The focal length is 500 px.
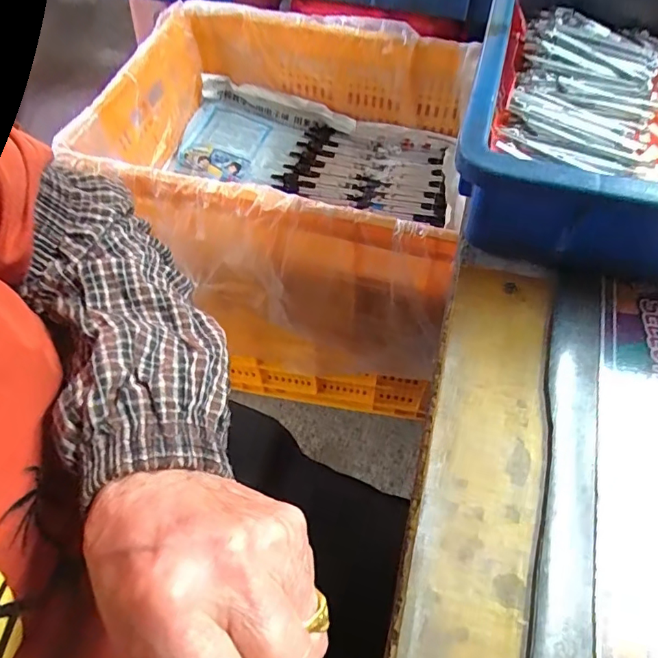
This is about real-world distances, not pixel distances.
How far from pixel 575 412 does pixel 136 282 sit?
0.801ft

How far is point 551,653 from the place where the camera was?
0.197 meters

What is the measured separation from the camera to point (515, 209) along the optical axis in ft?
0.889

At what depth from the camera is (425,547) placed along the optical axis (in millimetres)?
219

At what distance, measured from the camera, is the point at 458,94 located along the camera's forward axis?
0.688 m

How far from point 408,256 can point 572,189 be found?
279 mm

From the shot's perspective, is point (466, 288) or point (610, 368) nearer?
point (610, 368)

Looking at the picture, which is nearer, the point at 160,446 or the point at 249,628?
the point at 249,628

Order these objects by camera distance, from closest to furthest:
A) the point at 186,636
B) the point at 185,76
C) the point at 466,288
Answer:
the point at 186,636 → the point at 466,288 → the point at 185,76

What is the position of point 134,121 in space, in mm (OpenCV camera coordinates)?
(-257, -275, 666)

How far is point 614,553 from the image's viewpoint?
0.713 feet

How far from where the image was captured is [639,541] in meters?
0.220

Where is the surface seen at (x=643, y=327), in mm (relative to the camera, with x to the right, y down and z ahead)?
(178, -1, 279)

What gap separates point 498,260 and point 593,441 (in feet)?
0.395

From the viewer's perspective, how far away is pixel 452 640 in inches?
7.98

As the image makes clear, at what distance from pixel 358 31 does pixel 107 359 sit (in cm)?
63.8

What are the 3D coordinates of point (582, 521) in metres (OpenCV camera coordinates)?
(0.115, 0.087, 0.224)

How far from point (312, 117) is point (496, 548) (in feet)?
2.360

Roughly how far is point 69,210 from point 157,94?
0.465 metres

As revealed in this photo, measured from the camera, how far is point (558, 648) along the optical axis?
19.8 centimetres

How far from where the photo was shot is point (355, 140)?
2.539 feet

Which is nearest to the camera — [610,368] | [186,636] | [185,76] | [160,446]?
[186,636]

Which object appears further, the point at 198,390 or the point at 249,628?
the point at 198,390
